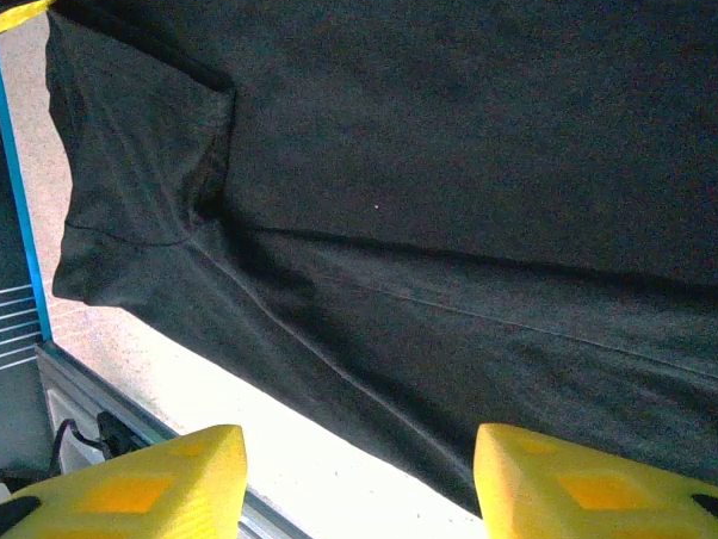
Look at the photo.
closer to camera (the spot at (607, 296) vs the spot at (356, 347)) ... The spot at (607, 296).
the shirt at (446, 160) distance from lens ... 204 mm.
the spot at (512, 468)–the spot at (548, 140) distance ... 140 mm.
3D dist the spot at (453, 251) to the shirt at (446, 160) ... 40 mm.
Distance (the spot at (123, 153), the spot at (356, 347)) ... 245 mm.
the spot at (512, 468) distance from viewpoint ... 73 mm.
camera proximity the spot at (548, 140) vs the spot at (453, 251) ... The spot at (548, 140).
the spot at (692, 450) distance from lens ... 170 mm.
